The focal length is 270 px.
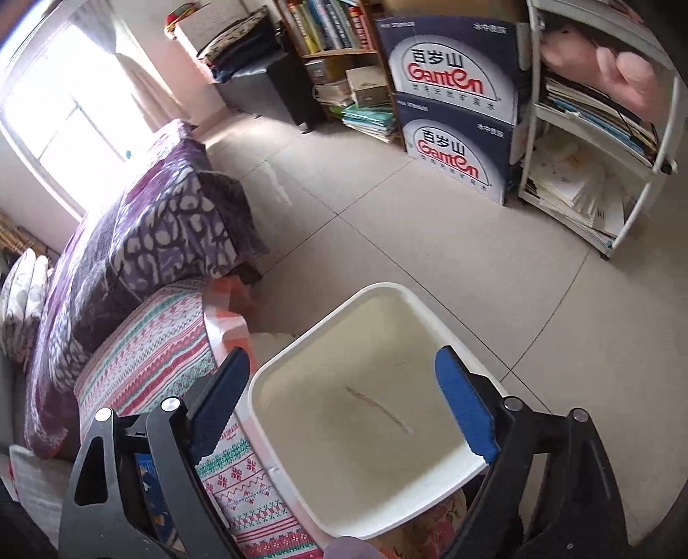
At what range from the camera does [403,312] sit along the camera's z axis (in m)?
0.300

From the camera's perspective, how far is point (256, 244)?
0.551 meters

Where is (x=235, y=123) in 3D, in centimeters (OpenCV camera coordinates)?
(-81.0, -117.6, 161.1)

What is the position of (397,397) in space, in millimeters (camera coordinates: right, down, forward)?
(94, 206, 429)

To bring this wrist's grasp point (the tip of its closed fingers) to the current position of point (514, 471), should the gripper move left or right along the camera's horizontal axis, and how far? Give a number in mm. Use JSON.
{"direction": "right", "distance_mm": 40}

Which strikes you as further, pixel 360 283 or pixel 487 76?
pixel 360 283

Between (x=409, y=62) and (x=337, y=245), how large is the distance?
0.524 metres

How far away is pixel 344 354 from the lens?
328 millimetres

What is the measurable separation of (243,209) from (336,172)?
1.409ft

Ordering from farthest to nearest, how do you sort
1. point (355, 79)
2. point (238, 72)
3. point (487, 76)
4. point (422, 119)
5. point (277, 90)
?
1. point (238, 72)
2. point (277, 90)
3. point (355, 79)
4. point (422, 119)
5. point (487, 76)

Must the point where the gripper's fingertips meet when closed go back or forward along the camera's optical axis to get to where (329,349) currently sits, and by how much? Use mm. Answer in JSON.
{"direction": "forward", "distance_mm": 177}

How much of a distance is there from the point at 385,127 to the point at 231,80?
1.157m

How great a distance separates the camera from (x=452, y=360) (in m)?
0.095

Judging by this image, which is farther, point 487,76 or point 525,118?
point 525,118

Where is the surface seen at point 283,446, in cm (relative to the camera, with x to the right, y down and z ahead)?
(-6.8, 18.5, 24.9)

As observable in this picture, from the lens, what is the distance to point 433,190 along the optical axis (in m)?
0.685

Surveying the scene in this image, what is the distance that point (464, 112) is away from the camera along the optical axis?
0.466 m

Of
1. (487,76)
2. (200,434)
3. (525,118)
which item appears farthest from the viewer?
(525,118)

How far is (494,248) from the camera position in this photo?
0.544 m

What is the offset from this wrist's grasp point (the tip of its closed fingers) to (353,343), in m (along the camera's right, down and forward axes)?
(0.011, 0.042, 0.195)

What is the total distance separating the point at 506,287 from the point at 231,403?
1.854 feet

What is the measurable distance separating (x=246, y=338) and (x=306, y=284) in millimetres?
328

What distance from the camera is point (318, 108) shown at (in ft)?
3.267

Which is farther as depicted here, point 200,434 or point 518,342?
point 518,342

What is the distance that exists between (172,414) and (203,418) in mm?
10

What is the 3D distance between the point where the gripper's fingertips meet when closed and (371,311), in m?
0.177

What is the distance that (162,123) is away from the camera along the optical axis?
153.7cm
